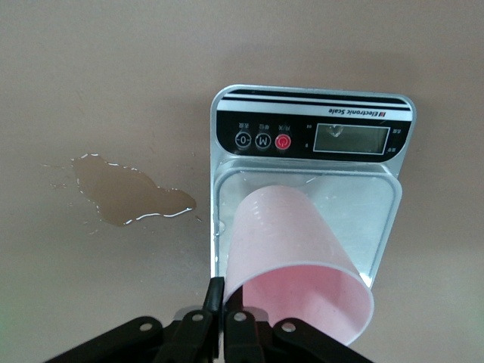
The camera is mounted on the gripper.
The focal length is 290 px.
Tell me which of the small digital scale at 314,133 and the pink cup at 295,258 is more distant from the lens.
(1) the pink cup
(2) the small digital scale
Answer:
2
What is the real-world size of the brown puddle at 128,194 at its longest?
(1) 5 cm
(2) 9 cm
(3) 3 cm
Answer:
2
Need depth of the brown puddle at 128,194 from the camera.
(1) 13 cm
(2) 49 cm
(3) 26 cm
Answer:
3
